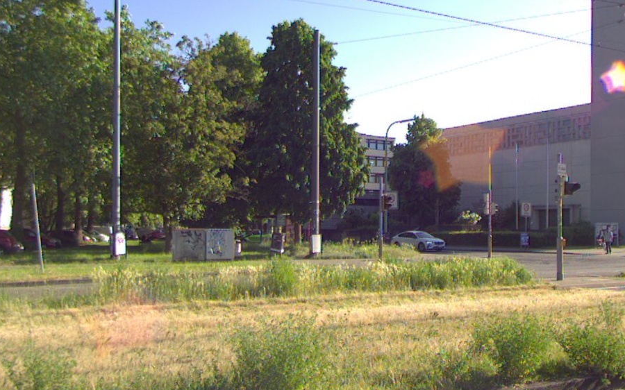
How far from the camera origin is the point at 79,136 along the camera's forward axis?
38722 mm

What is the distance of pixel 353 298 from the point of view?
12.2 metres

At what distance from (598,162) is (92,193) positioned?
1654 inches

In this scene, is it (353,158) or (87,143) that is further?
(353,158)

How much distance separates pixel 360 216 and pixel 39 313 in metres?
67.5

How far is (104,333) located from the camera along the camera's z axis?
26.9 ft

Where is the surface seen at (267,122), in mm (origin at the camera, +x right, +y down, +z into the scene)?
(-3126, -4813, 47688)

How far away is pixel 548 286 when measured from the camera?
1456 cm

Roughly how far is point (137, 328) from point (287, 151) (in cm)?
3938

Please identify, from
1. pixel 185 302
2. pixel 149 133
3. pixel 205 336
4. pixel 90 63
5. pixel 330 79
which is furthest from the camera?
pixel 330 79

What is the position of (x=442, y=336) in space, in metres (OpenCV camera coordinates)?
(1.51, 1.58, 7.84)

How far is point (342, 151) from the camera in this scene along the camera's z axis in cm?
4869

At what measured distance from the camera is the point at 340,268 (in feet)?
46.4

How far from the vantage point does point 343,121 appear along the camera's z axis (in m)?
50.3

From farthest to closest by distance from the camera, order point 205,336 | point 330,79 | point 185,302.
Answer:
1. point 330,79
2. point 185,302
3. point 205,336

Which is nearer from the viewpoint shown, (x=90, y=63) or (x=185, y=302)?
(x=185, y=302)

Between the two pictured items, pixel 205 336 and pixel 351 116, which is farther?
pixel 351 116

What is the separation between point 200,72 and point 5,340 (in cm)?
2610

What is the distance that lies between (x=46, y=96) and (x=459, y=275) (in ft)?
104

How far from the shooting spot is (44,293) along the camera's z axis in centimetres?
1148

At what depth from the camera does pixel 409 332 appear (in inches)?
291

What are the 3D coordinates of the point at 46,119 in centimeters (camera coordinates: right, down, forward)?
(-1440, -389, 3762)

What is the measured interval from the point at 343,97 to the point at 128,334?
42586mm
